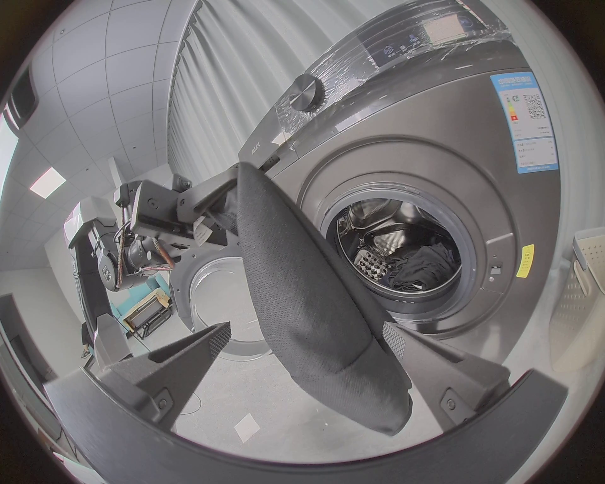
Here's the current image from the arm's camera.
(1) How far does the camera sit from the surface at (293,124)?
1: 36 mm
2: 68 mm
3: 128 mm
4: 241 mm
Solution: 4
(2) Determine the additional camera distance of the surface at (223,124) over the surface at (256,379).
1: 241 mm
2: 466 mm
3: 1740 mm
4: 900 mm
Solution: 2
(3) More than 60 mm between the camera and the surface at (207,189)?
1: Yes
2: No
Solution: 1
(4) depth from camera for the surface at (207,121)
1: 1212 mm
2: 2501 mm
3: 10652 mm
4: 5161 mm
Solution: 1
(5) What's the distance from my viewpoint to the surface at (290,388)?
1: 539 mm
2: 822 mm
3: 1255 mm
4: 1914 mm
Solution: 1
